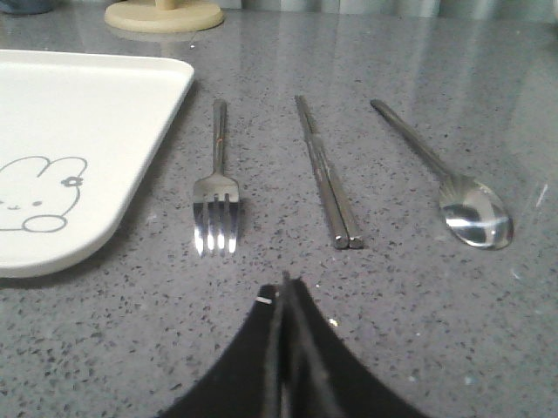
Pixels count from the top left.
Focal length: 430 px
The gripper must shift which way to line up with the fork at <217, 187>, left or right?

Left.

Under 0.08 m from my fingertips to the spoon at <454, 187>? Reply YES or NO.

NO.

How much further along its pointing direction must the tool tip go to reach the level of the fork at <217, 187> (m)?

Approximately 0.116 m.

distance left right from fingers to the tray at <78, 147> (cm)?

Left by 13.1 cm.

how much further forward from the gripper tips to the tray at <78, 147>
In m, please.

Approximately 0.172 m.

